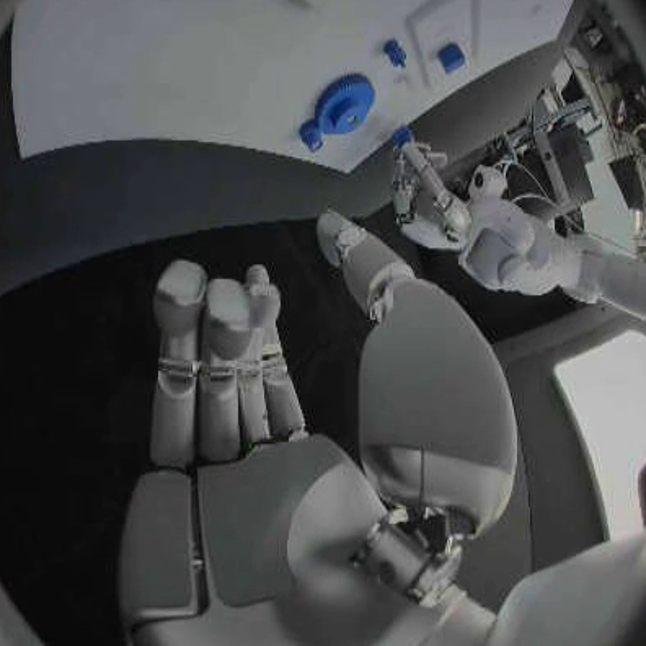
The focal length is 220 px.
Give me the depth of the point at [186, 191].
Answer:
7.2 in.
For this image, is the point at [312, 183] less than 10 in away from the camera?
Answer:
No.
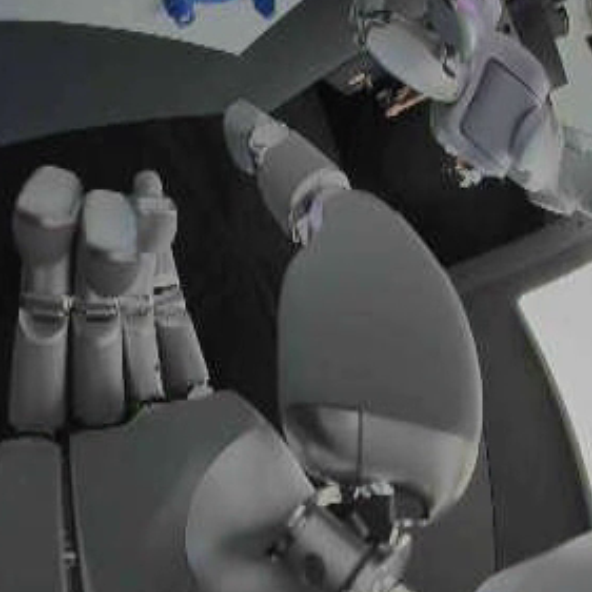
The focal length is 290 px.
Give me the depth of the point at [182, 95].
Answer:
13.2 in.
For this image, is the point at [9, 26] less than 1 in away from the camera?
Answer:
No.
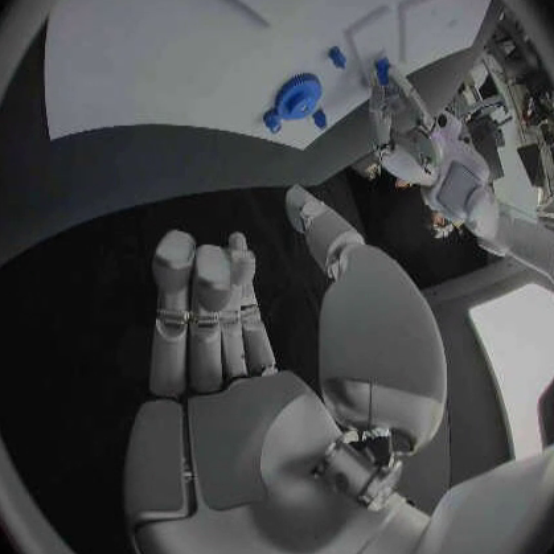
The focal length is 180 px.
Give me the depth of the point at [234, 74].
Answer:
4.6 in.
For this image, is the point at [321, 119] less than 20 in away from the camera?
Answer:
Yes.
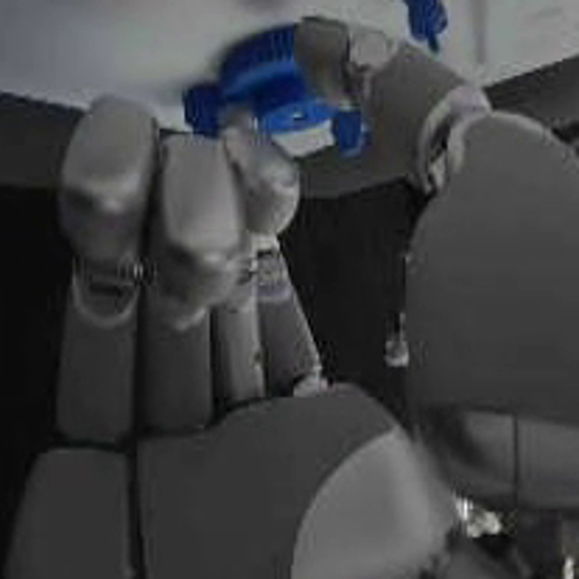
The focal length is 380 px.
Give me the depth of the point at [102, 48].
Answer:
4.3 in.
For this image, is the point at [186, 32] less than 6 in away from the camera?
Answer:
Yes.
